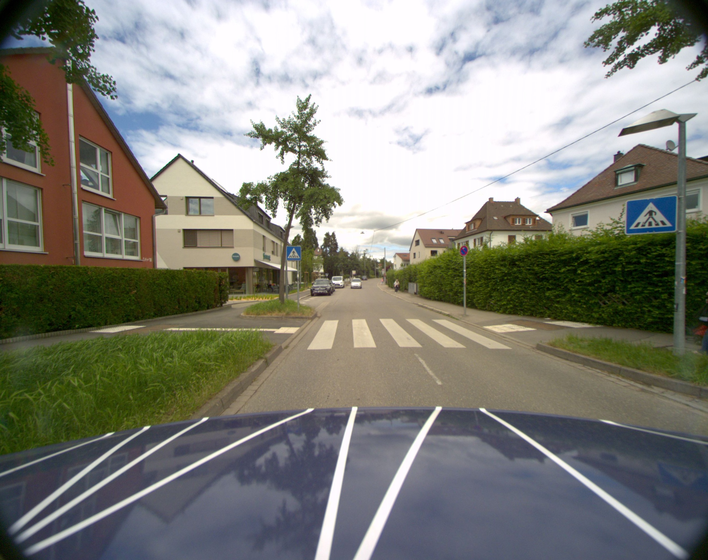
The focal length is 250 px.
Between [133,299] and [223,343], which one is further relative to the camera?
[133,299]

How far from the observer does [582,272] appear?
7.36 m

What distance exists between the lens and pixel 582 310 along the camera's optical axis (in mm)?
7620

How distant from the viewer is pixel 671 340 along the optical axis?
591cm

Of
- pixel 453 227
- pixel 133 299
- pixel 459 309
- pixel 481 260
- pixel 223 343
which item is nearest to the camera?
pixel 223 343

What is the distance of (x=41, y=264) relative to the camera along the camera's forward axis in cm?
861

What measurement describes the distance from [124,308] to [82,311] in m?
0.98

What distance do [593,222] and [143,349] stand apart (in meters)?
28.8

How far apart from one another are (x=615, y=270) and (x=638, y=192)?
715 inches

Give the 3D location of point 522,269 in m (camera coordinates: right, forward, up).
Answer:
(6.14, 9.14, 0.49)

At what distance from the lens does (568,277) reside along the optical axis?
7851 mm

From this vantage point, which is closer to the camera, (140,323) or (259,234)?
(140,323)

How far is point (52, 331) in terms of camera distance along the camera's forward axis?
21.1ft

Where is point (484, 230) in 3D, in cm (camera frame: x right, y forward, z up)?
(1742, 3352, 704)

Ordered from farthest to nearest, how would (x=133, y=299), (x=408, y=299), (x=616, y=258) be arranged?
(x=408, y=299) > (x=133, y=299) > (x=616, y=258)

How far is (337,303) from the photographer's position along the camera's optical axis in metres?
16.9

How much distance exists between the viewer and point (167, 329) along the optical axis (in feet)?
26.4

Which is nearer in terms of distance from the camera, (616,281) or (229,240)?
(616,281)

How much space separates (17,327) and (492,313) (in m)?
14.6

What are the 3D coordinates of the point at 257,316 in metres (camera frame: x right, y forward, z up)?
(-3.81, 9.63, -1.30)

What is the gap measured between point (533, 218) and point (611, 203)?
1605 cm

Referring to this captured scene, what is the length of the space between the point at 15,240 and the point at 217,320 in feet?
21.8

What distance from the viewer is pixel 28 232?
858 centimetres
